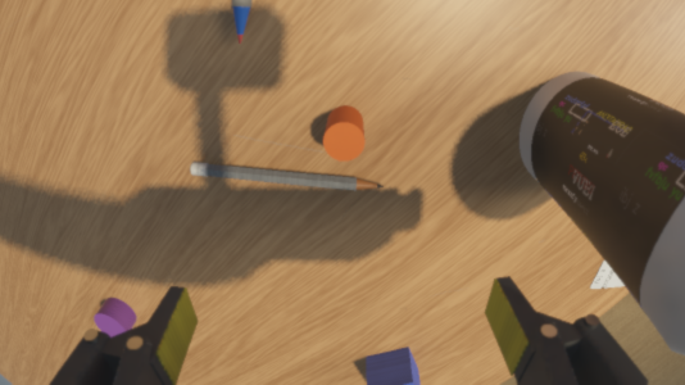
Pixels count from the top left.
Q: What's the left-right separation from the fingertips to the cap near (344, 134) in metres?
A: 0.003 metres right
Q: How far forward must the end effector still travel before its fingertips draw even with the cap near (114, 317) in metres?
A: 0.082 metres
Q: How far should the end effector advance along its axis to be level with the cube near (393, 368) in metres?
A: 0.071 metres
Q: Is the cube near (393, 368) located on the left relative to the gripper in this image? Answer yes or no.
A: No
